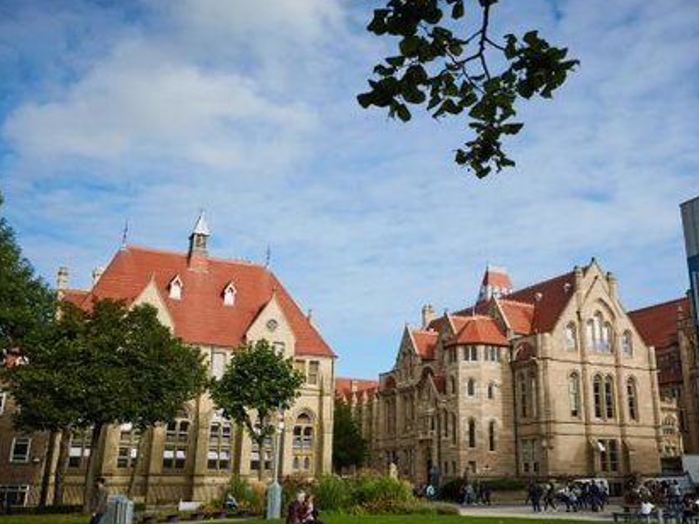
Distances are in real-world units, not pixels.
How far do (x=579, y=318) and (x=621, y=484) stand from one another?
14.8 m

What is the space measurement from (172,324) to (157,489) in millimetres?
12763

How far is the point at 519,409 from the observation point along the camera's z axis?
60.1 m

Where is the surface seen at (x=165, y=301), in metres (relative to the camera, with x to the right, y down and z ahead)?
(-15.33, 3.37, 59.34)

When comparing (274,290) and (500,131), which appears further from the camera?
(274,290)

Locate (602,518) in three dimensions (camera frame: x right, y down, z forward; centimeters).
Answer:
(1266, 1282, 3281)

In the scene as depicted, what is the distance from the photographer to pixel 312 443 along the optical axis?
58.3 m

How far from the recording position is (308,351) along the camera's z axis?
61.1 metres

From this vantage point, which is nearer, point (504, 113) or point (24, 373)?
point (504, 113)

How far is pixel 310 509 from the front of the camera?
1730 centimetres

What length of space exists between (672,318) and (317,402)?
4300cm

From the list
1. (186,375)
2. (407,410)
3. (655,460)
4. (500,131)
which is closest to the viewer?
(500,131)

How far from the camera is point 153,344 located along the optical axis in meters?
40.0

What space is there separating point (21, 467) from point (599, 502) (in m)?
40.5

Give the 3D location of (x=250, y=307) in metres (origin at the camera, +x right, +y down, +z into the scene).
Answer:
(-8.84, 4.10, 63.09)

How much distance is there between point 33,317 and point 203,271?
31451 millimetres

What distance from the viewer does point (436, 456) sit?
203ft

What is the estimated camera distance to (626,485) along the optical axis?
55.1 metres

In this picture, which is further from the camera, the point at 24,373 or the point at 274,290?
the point at 274,290

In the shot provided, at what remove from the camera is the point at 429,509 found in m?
32.7

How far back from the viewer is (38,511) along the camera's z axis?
124 ft

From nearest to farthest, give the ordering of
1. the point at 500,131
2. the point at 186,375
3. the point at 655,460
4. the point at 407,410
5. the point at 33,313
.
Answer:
the point at 500,131 → the point at 33,313 → the point at 186,375 → the point at 655,460 → the point at 407,410

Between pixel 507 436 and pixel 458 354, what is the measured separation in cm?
850
